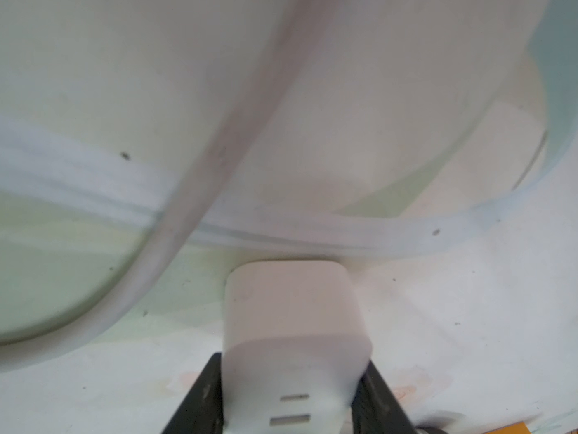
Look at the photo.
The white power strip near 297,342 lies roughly 3.3 cm from the fingertips.
